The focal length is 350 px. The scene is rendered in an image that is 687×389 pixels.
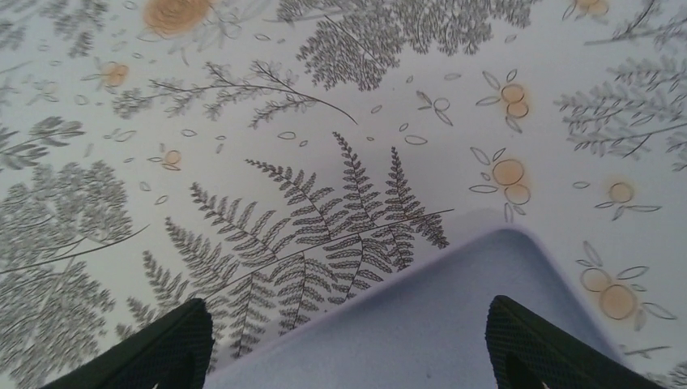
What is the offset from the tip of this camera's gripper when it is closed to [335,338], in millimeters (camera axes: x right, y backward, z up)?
(-6, -42, -22)

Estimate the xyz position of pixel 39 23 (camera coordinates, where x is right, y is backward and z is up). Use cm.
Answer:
(-18.3, -20.7, 10.4)

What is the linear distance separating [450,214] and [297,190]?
6.7cm

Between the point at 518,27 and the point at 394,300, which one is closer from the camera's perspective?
the point at 394,300

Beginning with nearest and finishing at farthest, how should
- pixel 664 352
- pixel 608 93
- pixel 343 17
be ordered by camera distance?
1. pixel 664 352
2. pixel 608 93
3. pixel 343 17

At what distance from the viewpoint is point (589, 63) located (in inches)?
5.99

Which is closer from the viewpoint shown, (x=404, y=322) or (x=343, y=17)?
(x=404, y=322)

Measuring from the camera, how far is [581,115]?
147 millimetres

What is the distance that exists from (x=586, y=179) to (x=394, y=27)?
110mm

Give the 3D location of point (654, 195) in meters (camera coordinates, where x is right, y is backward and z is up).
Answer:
(0.121, -0.135, 0.001)

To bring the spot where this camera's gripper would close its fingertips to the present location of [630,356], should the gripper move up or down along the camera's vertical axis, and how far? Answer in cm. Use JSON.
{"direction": "down", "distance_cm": 2.2}

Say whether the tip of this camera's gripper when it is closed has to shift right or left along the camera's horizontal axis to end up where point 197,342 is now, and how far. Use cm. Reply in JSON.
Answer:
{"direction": "left", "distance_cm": 4.0}

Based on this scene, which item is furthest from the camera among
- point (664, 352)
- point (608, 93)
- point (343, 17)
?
point (343, 17)

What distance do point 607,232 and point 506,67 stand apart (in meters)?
0.082

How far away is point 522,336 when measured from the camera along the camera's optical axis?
0.076 meters

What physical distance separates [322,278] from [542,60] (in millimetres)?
138

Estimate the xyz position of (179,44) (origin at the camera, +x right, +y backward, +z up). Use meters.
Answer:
(-0.090, -0.188, 0.084)

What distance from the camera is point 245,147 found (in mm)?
166

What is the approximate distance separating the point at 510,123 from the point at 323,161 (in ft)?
0.274

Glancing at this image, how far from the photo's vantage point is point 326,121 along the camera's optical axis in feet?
0.535

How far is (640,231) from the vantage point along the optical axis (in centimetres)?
13.2

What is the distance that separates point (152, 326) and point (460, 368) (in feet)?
0.349

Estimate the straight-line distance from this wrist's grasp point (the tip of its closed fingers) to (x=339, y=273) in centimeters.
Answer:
4.9

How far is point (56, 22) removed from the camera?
20.6cm

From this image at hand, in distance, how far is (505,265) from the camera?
136mm

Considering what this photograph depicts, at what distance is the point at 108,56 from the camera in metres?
0.193
